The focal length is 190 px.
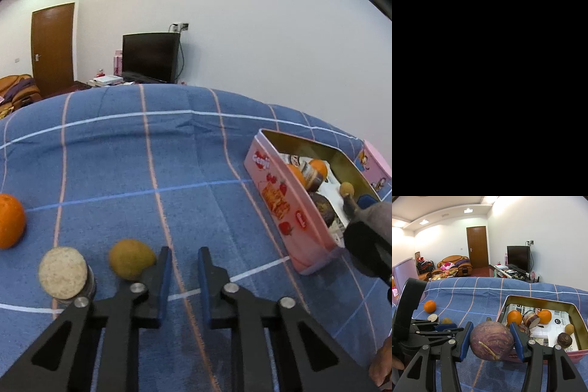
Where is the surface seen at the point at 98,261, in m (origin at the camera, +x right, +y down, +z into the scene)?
(-0.067, 0.045, 0.109)

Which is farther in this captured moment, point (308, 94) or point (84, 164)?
point (308, 94)

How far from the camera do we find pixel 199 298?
0.11 metres

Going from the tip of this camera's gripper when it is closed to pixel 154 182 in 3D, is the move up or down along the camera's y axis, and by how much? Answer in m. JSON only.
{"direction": "up", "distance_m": 0.055}

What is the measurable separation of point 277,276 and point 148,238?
0.346ft

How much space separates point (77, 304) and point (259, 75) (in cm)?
126.5

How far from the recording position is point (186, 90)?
0.647 ft

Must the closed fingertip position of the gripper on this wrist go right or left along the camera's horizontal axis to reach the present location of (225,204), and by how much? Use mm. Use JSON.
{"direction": "right", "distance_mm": 35}

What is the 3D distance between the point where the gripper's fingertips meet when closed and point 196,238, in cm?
1.6

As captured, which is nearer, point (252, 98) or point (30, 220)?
point (30, 220)

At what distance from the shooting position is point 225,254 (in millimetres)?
132

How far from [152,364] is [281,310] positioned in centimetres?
7.9

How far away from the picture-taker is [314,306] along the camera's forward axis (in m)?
0.11

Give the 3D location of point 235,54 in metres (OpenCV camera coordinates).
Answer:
(0.275, -0.932, 0.932)

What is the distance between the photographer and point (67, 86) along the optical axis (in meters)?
2.64

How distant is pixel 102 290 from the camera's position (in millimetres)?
97

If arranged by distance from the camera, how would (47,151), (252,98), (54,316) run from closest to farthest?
1. (54,316)
2. (47,151)
3. (252,98)

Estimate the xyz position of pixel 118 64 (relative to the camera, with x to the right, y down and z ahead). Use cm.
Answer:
(-80.9, -145.3, 149.6)

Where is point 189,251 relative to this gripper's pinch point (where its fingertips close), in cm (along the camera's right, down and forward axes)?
(0.4, -0.2, 0.1)

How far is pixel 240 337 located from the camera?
0.05 metres

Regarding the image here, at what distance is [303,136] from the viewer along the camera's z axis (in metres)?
0.25

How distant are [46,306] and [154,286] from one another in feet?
0.28

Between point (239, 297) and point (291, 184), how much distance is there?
108 mm

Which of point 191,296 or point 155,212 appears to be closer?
point 191,296

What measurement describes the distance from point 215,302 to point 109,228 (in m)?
0.10

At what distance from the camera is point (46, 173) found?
141 mm

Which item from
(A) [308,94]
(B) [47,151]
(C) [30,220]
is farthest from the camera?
(A) [308,94]
